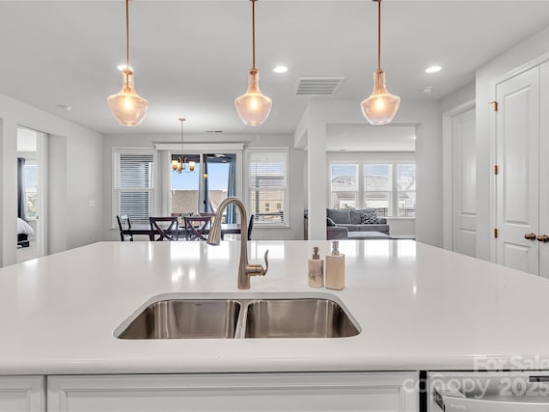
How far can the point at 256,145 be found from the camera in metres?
6.78

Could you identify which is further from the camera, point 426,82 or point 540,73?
point 426,82

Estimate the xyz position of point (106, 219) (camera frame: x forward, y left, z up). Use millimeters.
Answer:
(6680, 3565, -287)

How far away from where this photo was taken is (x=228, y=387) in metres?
0.63

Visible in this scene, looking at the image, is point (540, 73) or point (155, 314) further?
point (540, 73)

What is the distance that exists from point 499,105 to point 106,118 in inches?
214

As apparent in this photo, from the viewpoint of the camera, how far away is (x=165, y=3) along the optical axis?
2178 mm

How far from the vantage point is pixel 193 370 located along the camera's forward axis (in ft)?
1.99

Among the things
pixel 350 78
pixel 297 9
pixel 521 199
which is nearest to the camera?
pixel 297 9

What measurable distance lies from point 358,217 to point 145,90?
20.4ft

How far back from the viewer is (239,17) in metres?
2.37

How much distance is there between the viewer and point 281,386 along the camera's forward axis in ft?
2.07

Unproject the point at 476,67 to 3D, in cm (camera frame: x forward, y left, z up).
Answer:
(339, -209, 144)

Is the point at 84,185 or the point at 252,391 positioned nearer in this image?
the point at 252,391

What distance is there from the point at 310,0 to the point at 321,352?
7.51 feet

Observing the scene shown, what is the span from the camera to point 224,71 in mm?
3394

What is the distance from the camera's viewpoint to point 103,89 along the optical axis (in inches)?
152

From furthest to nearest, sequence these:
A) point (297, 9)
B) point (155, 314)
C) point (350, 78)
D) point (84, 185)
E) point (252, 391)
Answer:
1. point (84, 185)
2. point (350, 78)
3. point (297, 9)
4. point (155, 314)
5. point (252, 391)

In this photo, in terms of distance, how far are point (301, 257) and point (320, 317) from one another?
0.63 m

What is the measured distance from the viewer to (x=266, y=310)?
41.8 inches

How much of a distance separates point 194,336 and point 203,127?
5488 mm

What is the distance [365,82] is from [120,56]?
8.70ft

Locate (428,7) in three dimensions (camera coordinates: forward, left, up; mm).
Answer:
(2293, -1084, 1400)
